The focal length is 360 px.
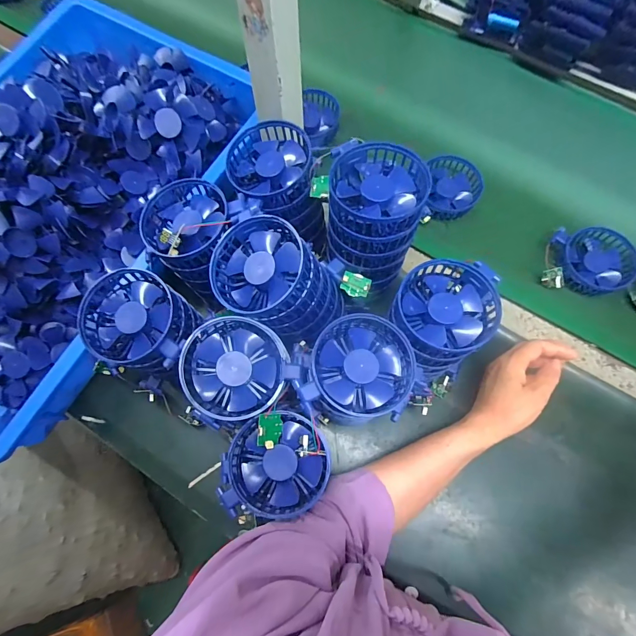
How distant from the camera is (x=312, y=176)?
392 mm

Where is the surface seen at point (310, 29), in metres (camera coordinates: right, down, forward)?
(-0.018, -0.501, 0.700)

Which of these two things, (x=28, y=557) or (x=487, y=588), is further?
(x=28, y=557)

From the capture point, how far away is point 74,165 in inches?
16.83

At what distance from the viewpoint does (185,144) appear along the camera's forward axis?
470 millimetres

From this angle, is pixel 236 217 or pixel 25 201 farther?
pixel 25 201

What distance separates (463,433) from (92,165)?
543mm

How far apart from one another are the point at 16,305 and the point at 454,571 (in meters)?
0.594

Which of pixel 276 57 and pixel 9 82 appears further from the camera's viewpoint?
pixel 9 82

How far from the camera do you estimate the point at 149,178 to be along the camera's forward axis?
18.88 inches

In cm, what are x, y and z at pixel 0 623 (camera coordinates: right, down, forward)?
(-68.4, 66.0, 66.6)

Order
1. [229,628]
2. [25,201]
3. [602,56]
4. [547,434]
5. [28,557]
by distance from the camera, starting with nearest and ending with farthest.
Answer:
[229,628]
[25,201]
[547,434]
[602,56]
[28,557]

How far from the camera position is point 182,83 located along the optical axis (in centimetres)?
51.4

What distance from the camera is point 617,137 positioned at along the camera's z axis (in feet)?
2.096

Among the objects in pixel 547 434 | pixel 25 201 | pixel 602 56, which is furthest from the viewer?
pixel 602 56

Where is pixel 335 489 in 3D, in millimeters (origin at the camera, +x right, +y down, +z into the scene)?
(16, 168, 330)

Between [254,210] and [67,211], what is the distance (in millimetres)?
236

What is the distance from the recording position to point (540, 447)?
0.429 m

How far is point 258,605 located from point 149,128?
1.675ft

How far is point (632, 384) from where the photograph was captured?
0.446 m

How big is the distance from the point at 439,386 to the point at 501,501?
0.153 m

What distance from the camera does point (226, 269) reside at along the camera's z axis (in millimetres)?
342

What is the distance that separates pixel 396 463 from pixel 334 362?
148 mm
